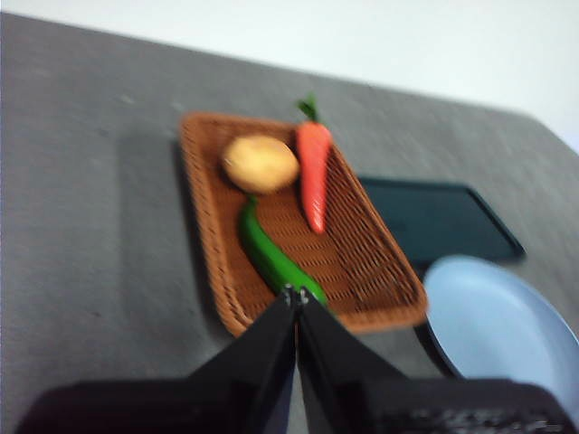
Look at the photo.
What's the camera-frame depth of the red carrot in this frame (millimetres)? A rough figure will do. Around 484 millimeters.
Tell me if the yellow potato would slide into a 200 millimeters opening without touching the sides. Yes.
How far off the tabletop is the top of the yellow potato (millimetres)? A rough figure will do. Around 70 millimeters.
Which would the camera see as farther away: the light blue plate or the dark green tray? The dark green tray.
